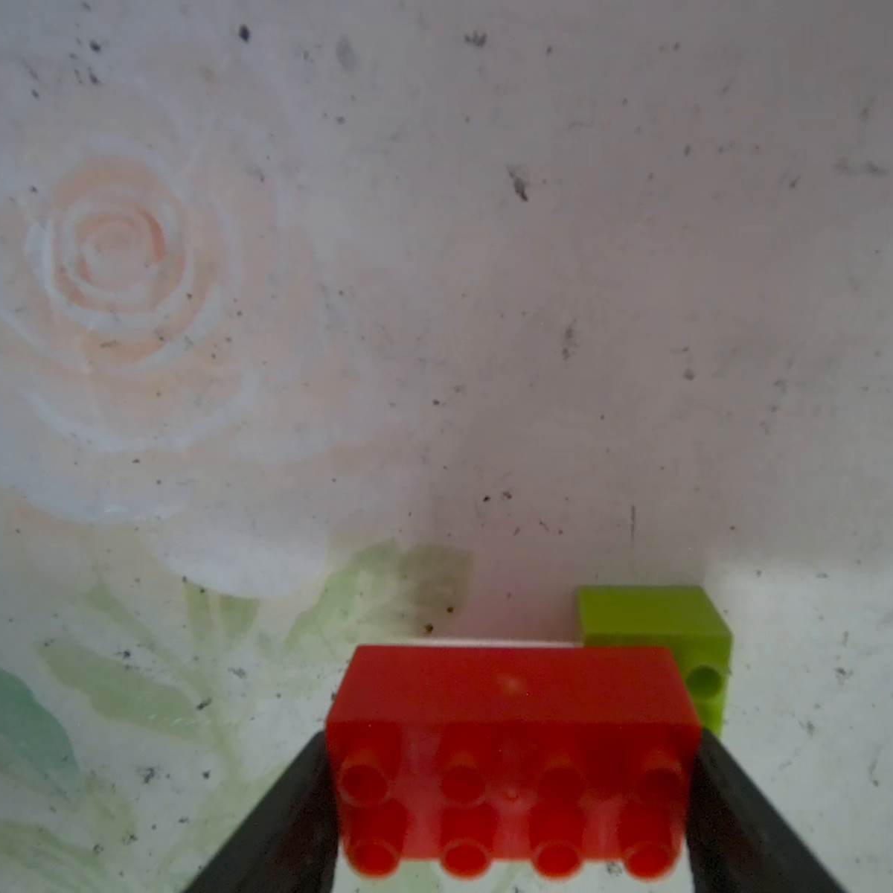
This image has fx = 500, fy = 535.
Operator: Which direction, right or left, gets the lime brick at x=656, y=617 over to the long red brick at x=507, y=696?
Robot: left
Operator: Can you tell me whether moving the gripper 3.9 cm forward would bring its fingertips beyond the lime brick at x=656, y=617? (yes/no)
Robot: yes
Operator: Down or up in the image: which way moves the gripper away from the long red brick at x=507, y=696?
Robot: down
